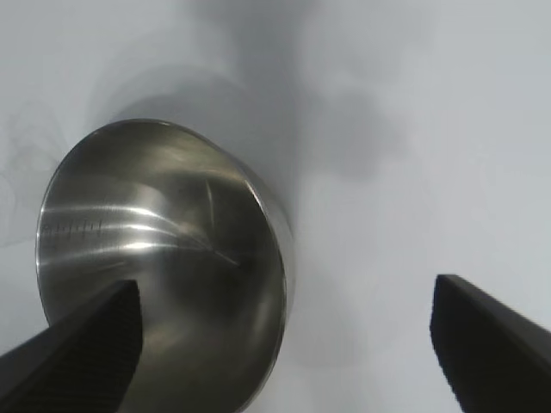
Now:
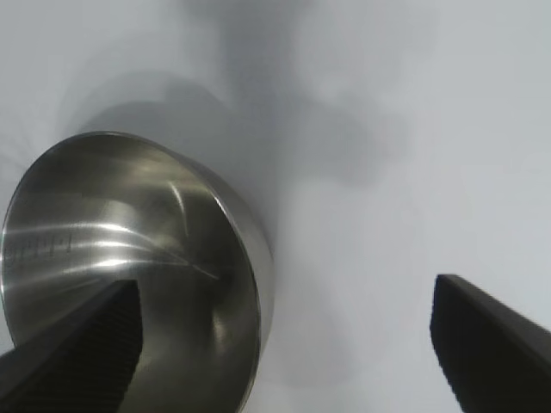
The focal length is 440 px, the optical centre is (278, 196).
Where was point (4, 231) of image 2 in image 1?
[42, 210]
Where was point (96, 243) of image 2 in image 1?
[125, 226]
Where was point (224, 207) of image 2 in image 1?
[253, 190]
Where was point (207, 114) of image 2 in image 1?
[235, 106]
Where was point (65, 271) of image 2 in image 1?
[94, 252]
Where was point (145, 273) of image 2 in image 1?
[170, 257]
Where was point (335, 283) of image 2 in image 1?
[354, 271]
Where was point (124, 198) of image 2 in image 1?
[154, 184]
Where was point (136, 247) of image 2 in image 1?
[162, 231]
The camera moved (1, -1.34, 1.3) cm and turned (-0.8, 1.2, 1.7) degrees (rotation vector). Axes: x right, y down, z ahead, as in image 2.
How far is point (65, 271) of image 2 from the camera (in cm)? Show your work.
In image 1: (94, 252)
Lens distortion: small
With the camera's turn undone = (94, 252) rotated by (0.8, -1.2, -1.7) degrees = (85, 252)
Disparity in x = 85 - 65 = 20 px
Pixels from centre = 85 - 278 = -193 px
Depth = (focal length * move right - pixels from centre * move ahead) / disparity = (440 * 1 - (-193) * 1.3) / 20 = (440 - (-250.9)) / 20 = 690.9 / 20 = 34.5 cm
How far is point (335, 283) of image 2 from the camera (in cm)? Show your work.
In image 1: (354, 271)
Lens distortion: small
With the camera's turn undone = (354, 271) rotated by (0.8, -1.2, -1.7) degrees = (346, 262)
Disparity in y = 262 - 283 = -21 px
Pixels from centre = 262 - 196 = 66 px
Depth = (focal length * move down - pixels from centre * move ahead) / disparity = (440 * (-1.34) - 66 * 1.3) / (-21) = (-589.6 - 85.8) / (-21) = -675.4 / (-21) = 32.2 cm
